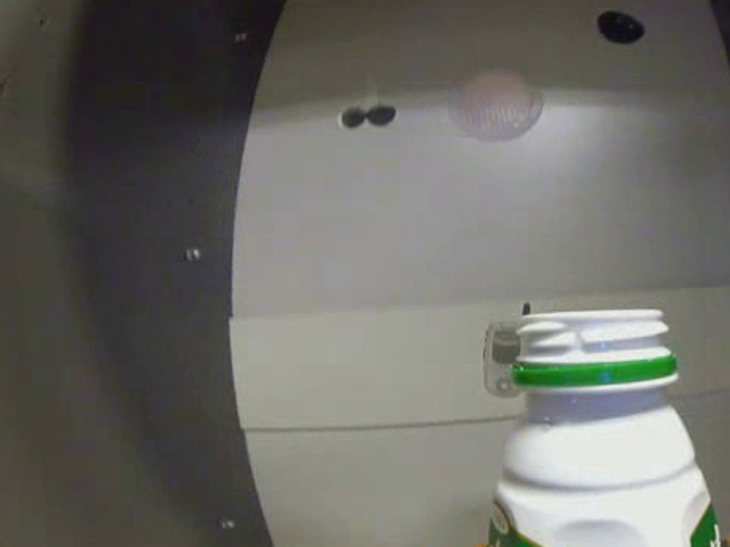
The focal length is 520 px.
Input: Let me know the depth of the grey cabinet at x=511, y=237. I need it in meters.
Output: That's 0.296 meters.
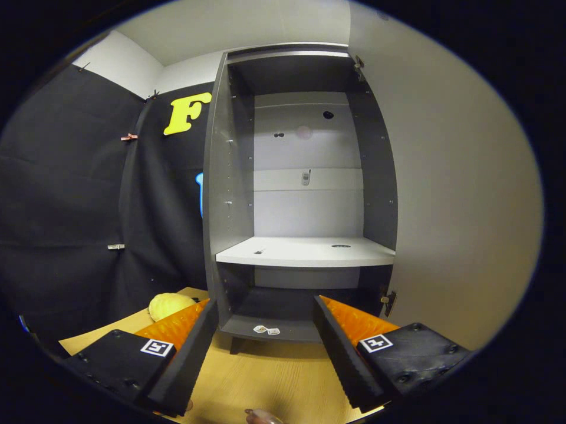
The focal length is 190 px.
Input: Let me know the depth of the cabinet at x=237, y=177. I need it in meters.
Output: That's 0.456 meters.
